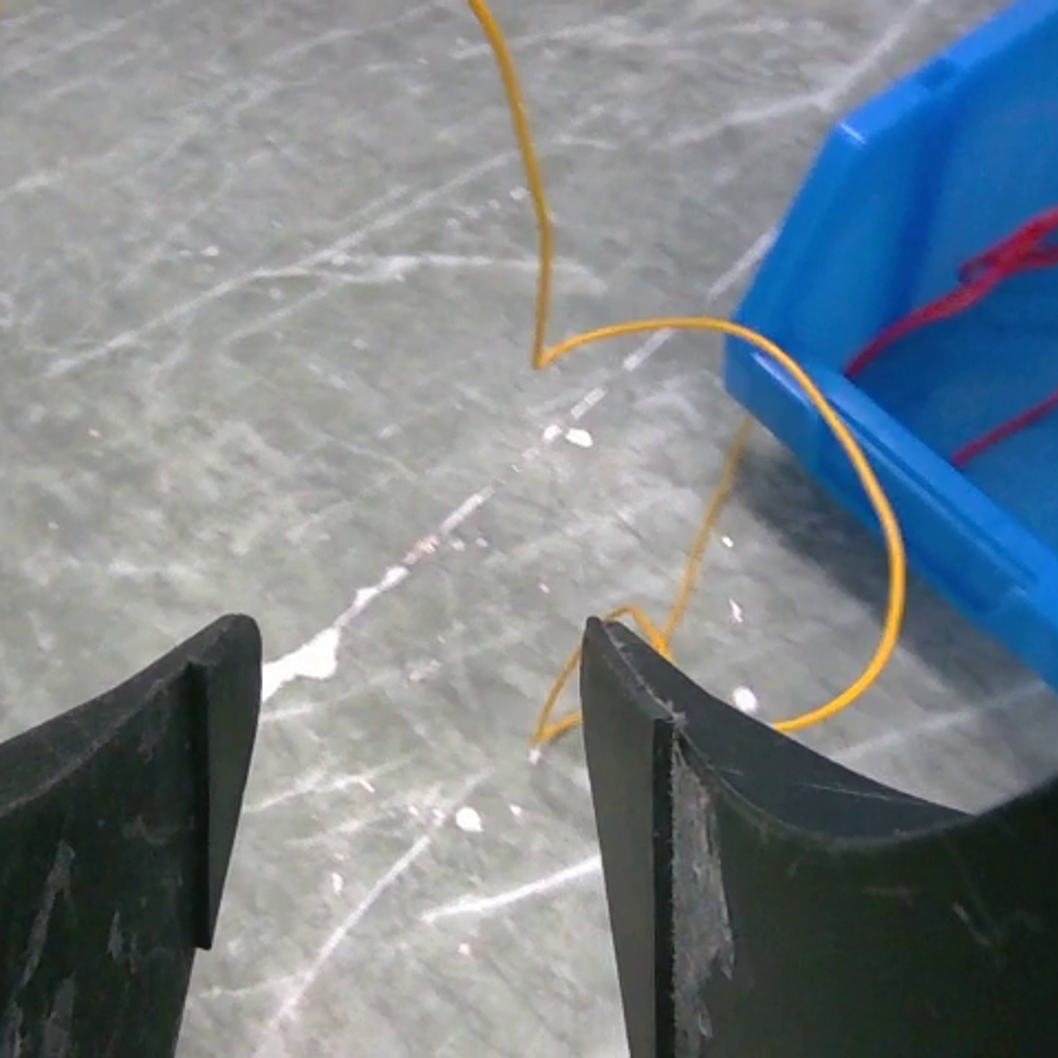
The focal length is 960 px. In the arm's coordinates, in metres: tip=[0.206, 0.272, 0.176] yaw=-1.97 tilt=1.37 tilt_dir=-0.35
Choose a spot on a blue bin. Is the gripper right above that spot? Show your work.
Blue bin: pixel (1012, 131)
Going straight down, the gripper lands at: (558, 838)
Offset right in the picture: about 0.154 m
Offset up in the picture: about 0.183 m
Picture right, in the arm's axes = (cos(yaw), sin(yaw)) = (cos(-1.97), sin(-1.97)) = (-0.389, -0.921)
Picture up, in the arm's axes = (-sin(yaw), cos(yaw)) = (0.921, -0.389)
Move = offset right * picture right + offset up * picture up = 0.154 * (-0.389, -0.921) + 0.183 * (0.921, -0.389) = (0.109, -0.213) m
Target = tip + move = (0.206, 0.272) + (0.109, -0.213) = (0.315, 0.059) m
Distance to move = sqrt(0.109^2 + (-0.213)^2) = 0.239 m
Lined up (within 0.02 m)? 0.239 >= 0.02, so no
